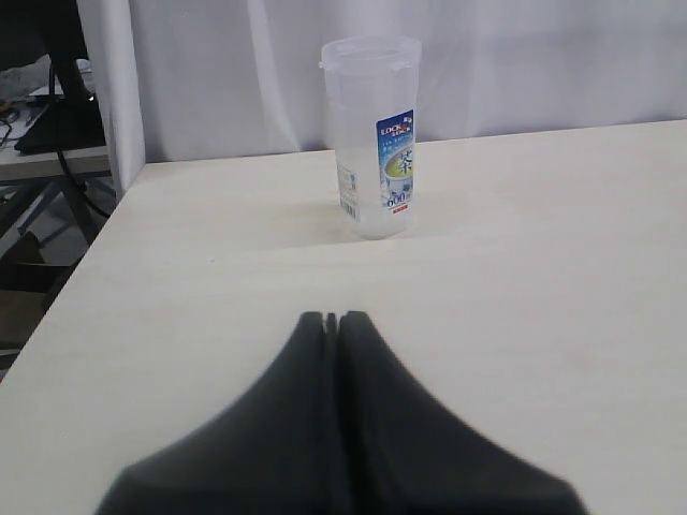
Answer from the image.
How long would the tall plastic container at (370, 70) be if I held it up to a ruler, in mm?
181 mm.
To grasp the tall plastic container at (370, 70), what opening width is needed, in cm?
6.9 cm wide.
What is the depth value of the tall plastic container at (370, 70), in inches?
Maybe 16.0 in.
